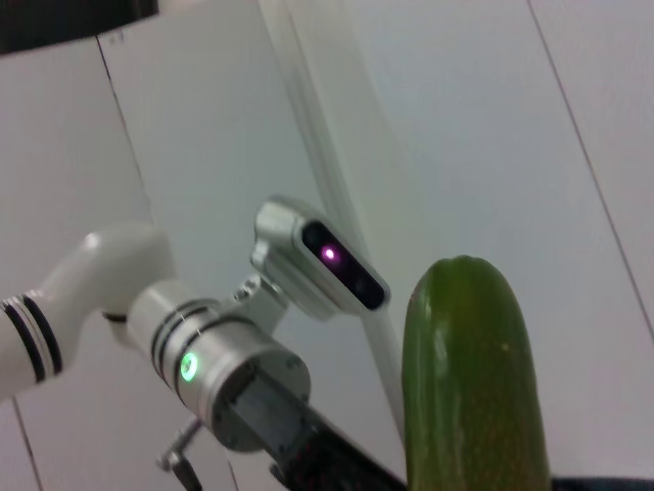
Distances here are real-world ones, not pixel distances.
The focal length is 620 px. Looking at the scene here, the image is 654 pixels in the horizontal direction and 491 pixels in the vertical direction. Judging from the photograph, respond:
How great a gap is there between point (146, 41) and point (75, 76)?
0.427 ft

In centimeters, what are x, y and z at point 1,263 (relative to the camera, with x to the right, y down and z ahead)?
(-54.3, 2.7, 102.2)

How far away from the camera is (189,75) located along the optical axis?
1050 mm

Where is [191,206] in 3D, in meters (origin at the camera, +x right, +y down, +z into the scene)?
(-0.241, -0.069, 1.048)

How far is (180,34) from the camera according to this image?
1.052 meters

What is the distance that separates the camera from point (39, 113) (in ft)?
3.360

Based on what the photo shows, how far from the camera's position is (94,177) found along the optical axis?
3.397ft

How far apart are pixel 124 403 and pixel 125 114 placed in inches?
18.87

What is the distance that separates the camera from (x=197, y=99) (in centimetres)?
105.0

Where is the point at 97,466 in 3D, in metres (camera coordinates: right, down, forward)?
(-0.386, 0.359, 1.020)

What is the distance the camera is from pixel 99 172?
1.036 metres

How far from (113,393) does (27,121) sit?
467 mm

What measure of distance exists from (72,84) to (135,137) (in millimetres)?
132

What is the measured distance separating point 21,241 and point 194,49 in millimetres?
428

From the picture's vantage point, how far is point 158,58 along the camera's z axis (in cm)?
104.7

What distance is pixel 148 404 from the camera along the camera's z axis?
1027mm

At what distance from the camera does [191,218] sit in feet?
3.436

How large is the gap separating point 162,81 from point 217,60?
0.097m
